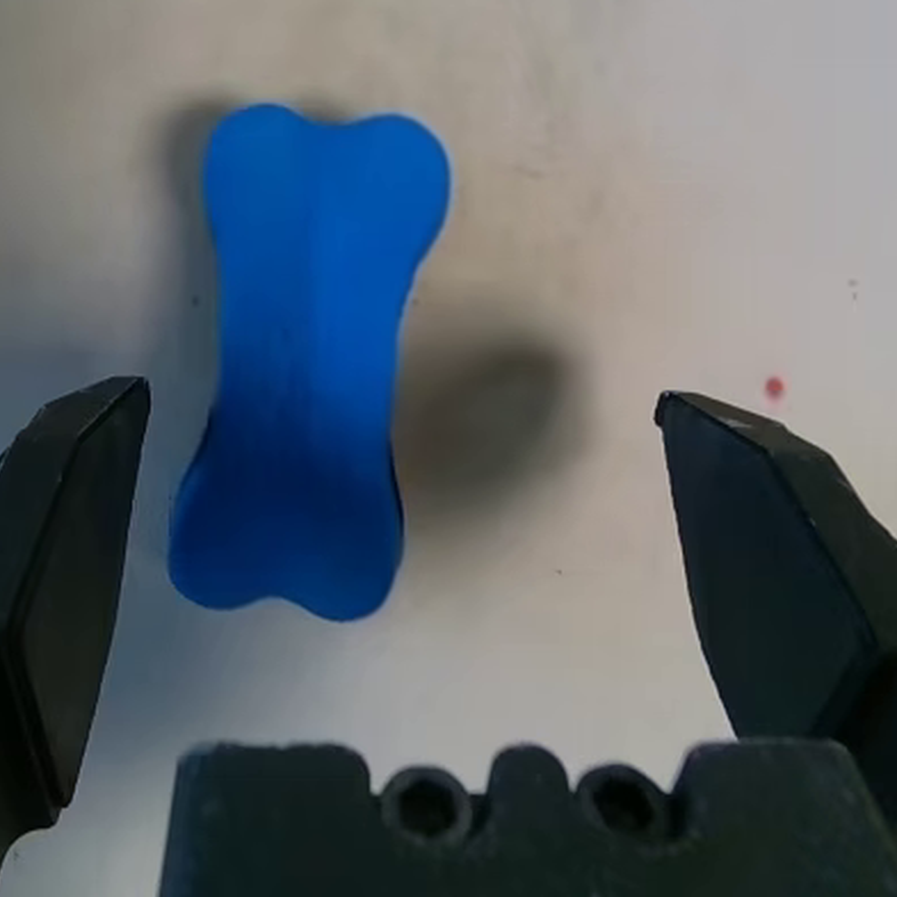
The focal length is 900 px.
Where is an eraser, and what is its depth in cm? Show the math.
Position in the image: (302, 368)
Edge pixels: (258, 601), (324, 120)
Size in pixels = √((324 − 258)² + (601 − 120)²) = 486 px
True size ≈ 6.4 cm
Depth = focal length × true size / size in pixels = 900 × 6.4 / 486 = 11.9 cm
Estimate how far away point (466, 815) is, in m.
0.061
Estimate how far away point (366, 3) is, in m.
0.127
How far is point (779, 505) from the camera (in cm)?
9.3
